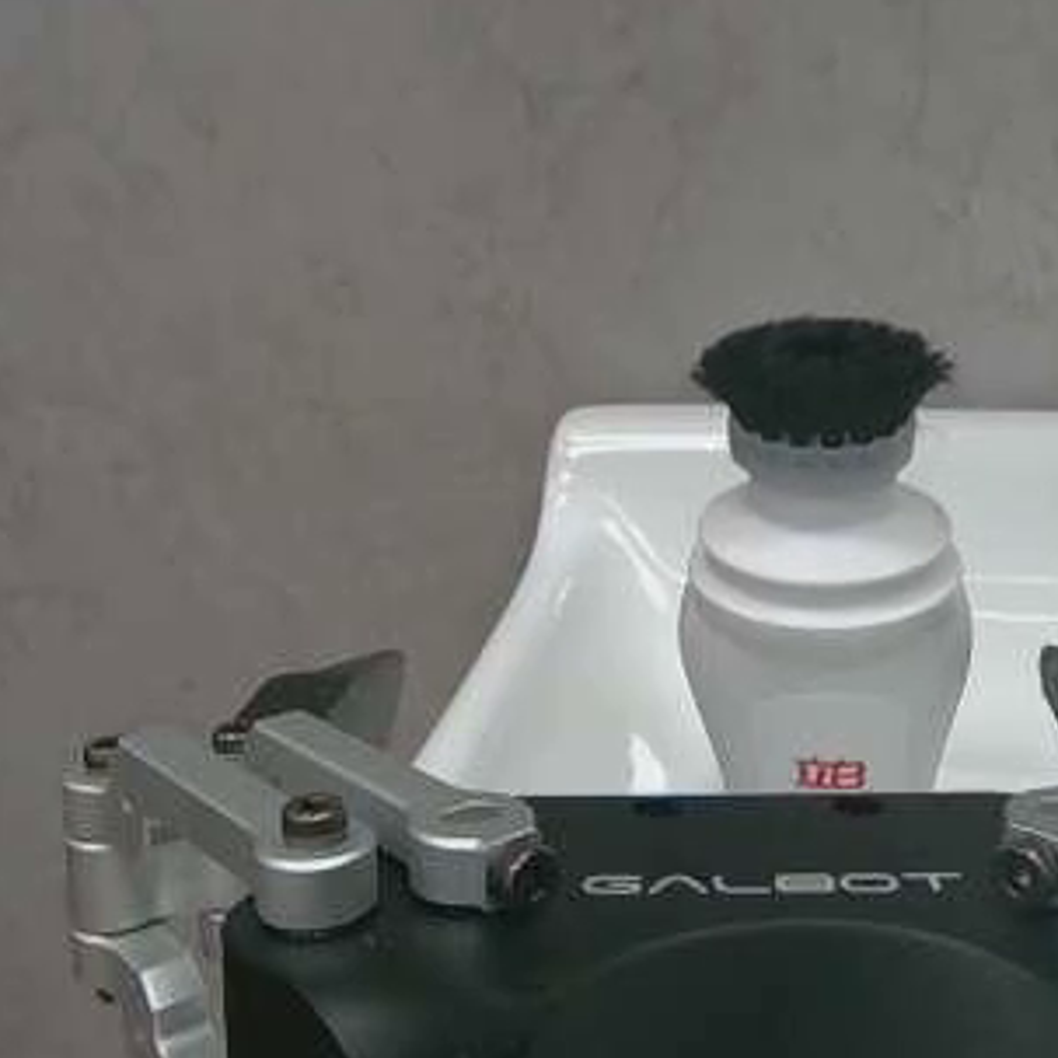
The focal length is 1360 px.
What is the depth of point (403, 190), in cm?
38.3
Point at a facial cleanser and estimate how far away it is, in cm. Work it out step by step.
Location: (822, 588)
Opposite edges: (693, 555), (958, 555)
Apparent size = 958 - 693 = 265 px
Actual size ≈ 3.6 cm
Distance from the camera = focal length * actual size / apparent size = 1360 * 3.6 / 265 = 18.5 cm
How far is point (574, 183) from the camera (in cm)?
37.5
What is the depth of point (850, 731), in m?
0.175
